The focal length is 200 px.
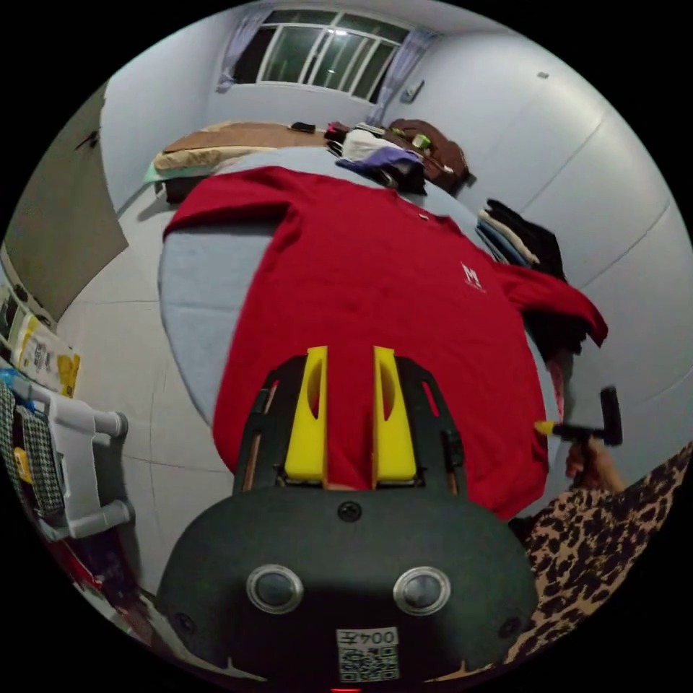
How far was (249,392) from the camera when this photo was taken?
171 millimetres

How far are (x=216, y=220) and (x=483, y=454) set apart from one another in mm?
523

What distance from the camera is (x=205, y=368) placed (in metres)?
0.17

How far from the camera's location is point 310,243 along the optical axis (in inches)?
10.69

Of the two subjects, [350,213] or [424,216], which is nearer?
[350,213]

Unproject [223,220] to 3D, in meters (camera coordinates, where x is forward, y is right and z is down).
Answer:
(0.237, -0.194, -0.204)

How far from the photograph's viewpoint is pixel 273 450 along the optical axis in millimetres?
67

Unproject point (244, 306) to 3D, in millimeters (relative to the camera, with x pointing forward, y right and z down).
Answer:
(197, -112, -50)

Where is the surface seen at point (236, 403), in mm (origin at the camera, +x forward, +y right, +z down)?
(162, -101, 45)

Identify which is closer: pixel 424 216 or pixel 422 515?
pixel 422 515

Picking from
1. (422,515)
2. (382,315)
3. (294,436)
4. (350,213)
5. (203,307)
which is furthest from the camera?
(350,213)

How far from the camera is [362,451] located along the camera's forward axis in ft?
0.61

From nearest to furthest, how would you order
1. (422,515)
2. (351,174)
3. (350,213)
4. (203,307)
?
(422,515) < (203,307) < (350,213) < (351,174)

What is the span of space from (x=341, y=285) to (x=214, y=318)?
0.526 ft

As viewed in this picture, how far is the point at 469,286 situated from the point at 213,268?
473 millimetres

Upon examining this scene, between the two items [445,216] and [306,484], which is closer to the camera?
[306,484]

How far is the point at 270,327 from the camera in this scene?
202 mm

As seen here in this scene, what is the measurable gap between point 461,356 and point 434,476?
274 millimetres

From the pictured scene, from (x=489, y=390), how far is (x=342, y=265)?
0.993ft

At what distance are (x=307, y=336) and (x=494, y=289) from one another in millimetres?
518

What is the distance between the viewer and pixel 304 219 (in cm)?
29.0

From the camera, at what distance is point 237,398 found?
0.16 m

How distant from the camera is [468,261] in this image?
44.9cm
